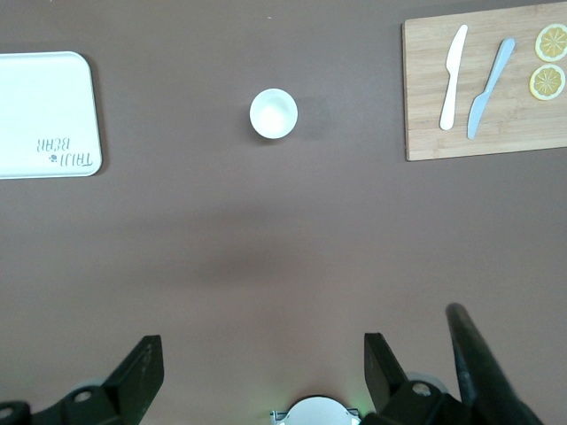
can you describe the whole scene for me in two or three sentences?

a plain grey-brown surface is seen from above, with a white tray with lettering on the left, a small round white cup in the upper middle, and a wooden board at the top right. the board holds two knives and two lemon slices. dark gripper parts and a white rounded object show along the bottom edge.

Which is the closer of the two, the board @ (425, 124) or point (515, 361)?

The board @ (425, 124)

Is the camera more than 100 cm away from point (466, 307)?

No

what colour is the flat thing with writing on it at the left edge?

white

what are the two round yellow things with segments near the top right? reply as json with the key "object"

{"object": "lemon slices"}

